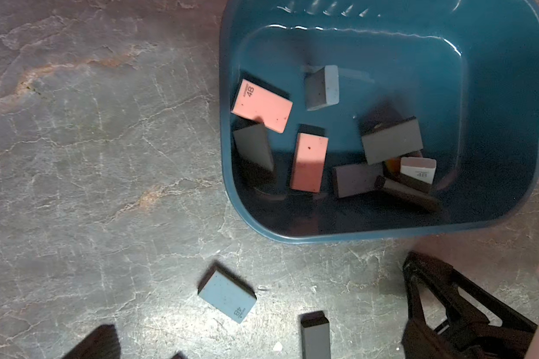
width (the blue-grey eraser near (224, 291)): 1.0in
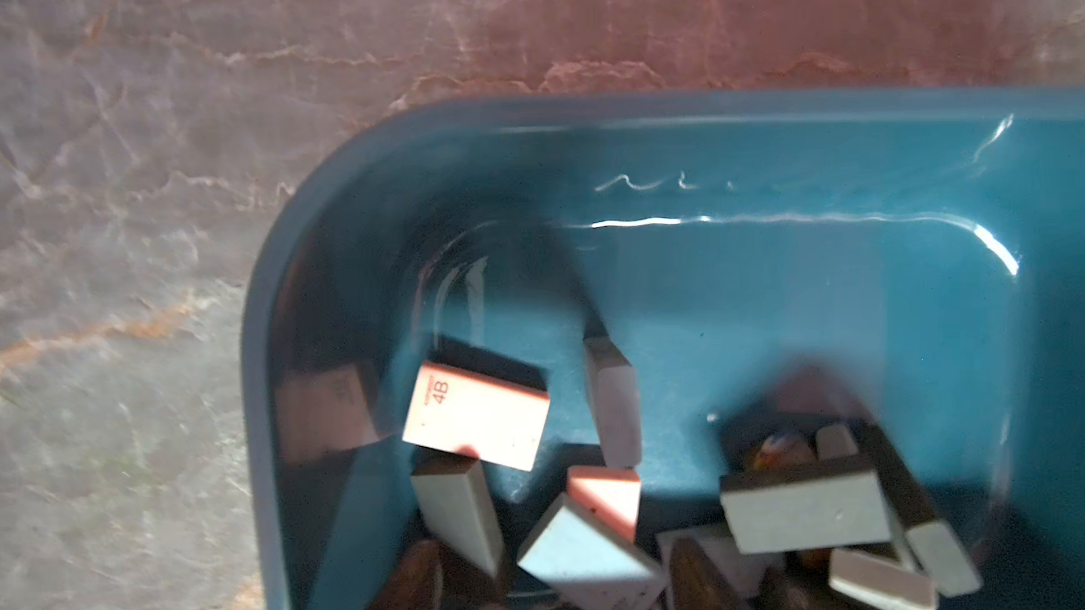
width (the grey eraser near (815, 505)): 1.0in
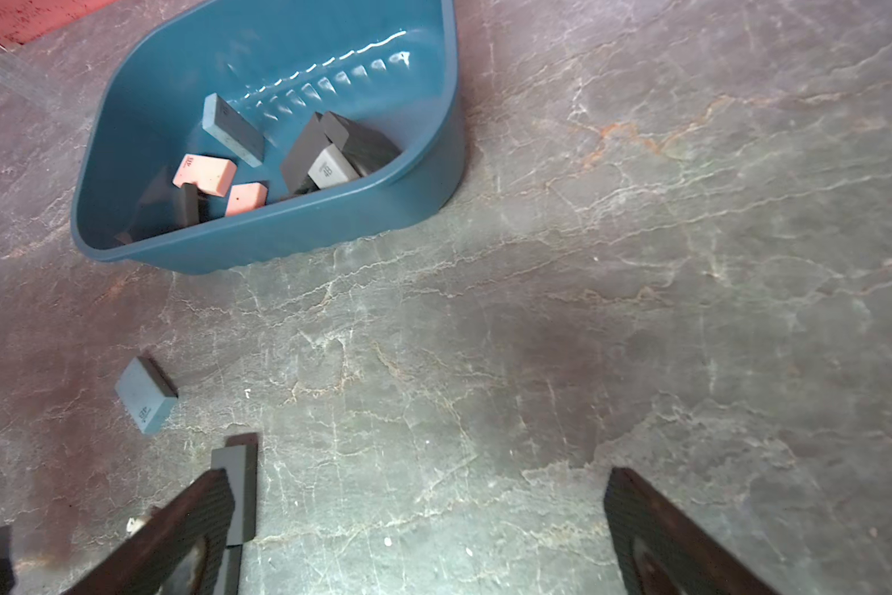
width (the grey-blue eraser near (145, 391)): 1.2in
